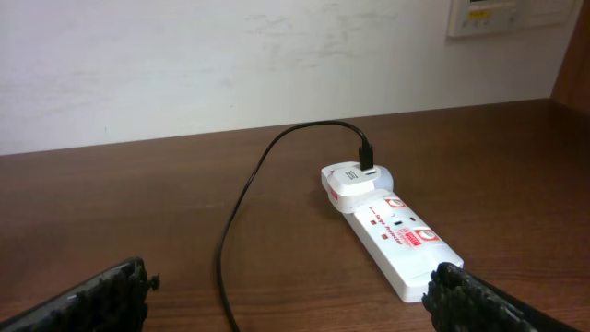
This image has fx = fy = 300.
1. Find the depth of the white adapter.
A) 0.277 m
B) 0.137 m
A)
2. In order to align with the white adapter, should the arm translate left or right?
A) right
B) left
A)
